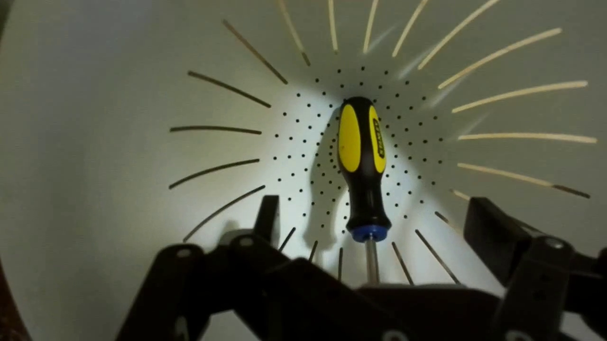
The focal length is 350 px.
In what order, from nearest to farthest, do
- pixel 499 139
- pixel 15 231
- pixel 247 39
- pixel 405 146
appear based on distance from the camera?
pixel 15 231 → pixel 247 39 → pixel 499 139 → pixel 405 146

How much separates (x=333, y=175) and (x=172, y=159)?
0.12 m

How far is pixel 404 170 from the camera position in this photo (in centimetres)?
25.3

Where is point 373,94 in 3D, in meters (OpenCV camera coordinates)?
(0.047, -0.054, 0.242)

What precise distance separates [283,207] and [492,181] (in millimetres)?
141

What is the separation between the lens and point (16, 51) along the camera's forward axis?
96 mm

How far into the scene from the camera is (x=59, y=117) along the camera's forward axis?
0.11m

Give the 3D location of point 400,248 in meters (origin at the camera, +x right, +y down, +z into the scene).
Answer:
(0.068, 0.055, 0.250)

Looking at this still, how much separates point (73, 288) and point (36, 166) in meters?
0.04

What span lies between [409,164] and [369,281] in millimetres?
102

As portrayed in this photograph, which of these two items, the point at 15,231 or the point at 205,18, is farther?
the point at 205,18

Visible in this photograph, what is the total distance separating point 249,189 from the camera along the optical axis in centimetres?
23.5

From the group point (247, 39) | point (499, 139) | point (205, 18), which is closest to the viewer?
point (205, 18)

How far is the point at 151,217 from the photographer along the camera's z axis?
0.517ft

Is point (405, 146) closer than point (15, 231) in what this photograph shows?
No

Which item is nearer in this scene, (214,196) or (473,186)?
(214,196)

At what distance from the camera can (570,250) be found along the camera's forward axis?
0.366 ft

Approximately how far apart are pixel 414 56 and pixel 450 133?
58 millimetres

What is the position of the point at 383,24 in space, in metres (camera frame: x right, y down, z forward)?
(0.048, -0.091, 0.215)

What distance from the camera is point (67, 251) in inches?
4.58

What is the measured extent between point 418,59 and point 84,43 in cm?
18.8

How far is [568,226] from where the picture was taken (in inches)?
7.53

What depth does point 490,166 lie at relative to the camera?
22.9 cm
